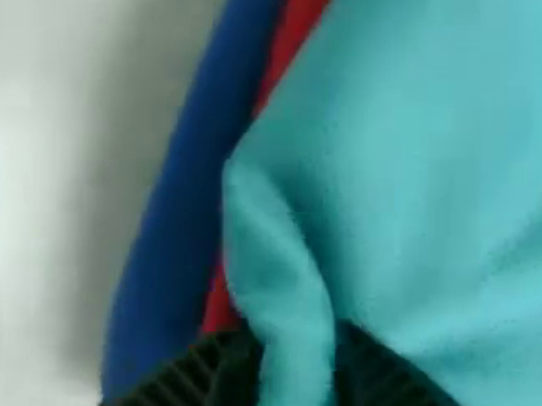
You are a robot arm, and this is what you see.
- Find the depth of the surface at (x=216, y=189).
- 0.154 m.
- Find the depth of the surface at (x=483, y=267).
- 0.147 m.
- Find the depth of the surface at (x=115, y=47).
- 0.173 m.
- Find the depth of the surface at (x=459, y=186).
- 0.144 m.
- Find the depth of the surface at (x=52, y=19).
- 0.171 m.
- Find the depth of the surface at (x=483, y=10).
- 0.140 m.
